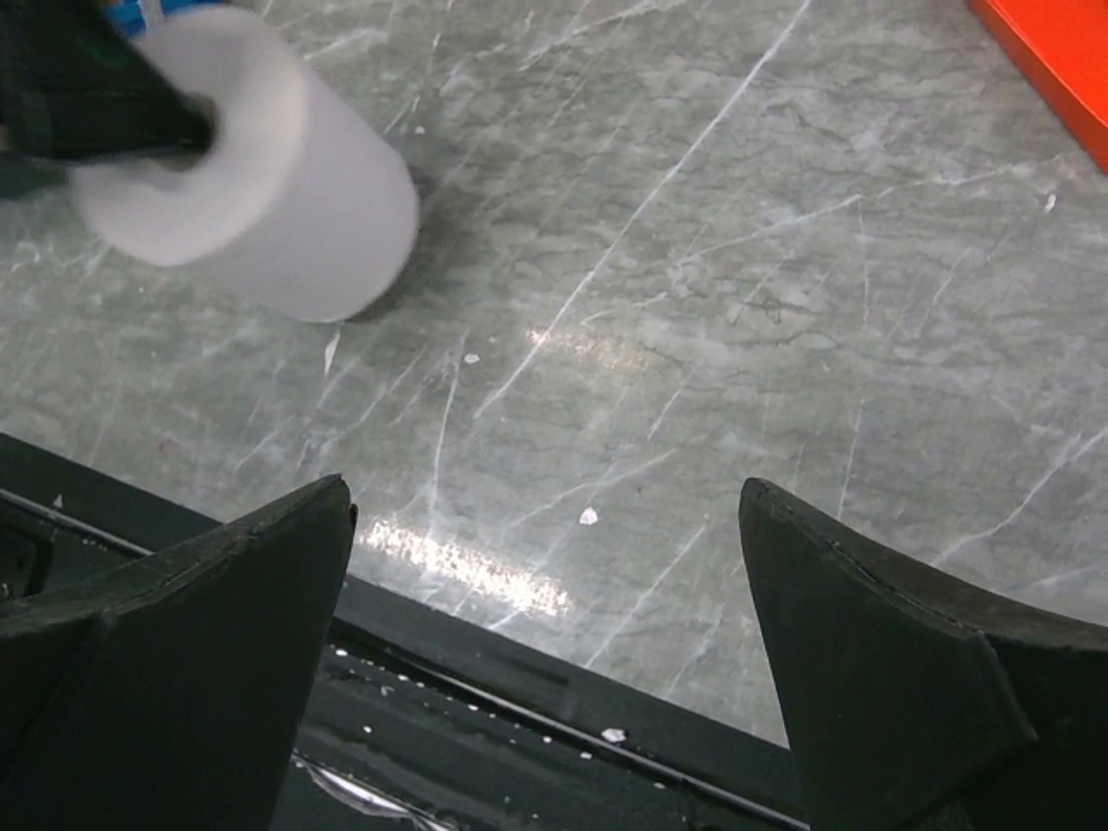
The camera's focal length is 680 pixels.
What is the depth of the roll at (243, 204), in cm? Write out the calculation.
True size ~ 10.0 cm
Edge pixels: (206, 280), (311, 68)
Apparent size = sqrt((311 - 206)**2 + (280 - 68)**2) = 237 px
Depth = focal length * true size / apparent size = 680 * 10.0 / 237 = 28.7 cm
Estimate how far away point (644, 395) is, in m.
0.347
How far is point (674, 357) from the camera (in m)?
0.346
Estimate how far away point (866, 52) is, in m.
0.341
